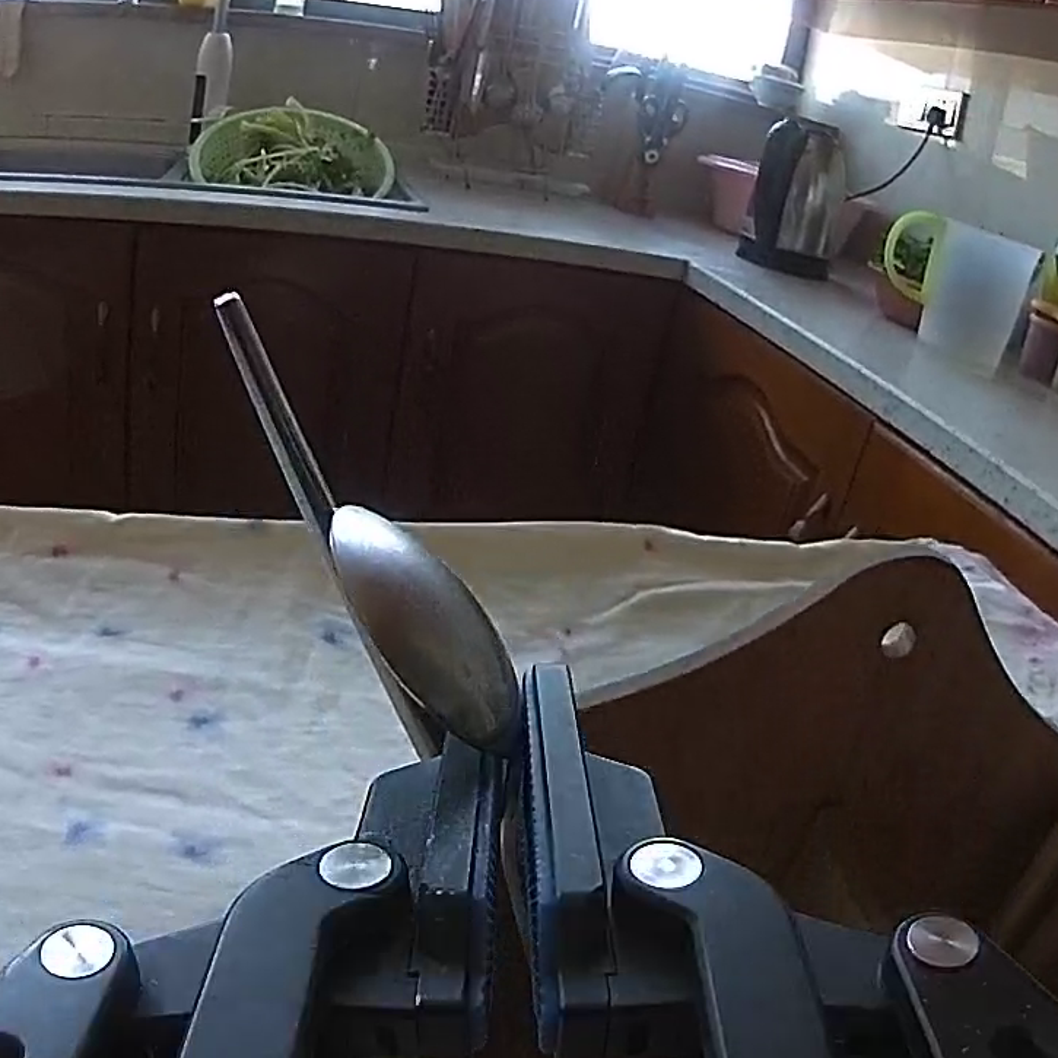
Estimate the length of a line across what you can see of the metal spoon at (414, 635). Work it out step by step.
Physical size ≈ 1.3 cm
Edges: (383, 658), (471, 593)
Apparent size = √((471 - 383)² + (658 - 593)²) = 109 px
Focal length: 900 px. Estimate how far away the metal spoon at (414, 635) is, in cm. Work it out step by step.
Distance from the camera = focal length · physical size / apparent size = 900 · 1.3 / 109 = 10.7 cm
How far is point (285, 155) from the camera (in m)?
1.256
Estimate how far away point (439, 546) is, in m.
0.430
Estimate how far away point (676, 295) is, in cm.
119.8
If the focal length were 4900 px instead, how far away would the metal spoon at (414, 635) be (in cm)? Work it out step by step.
Distance from the camera = focal length · physical size / apparent size = 4900 · 1.3 / 109 = 58.4 cm
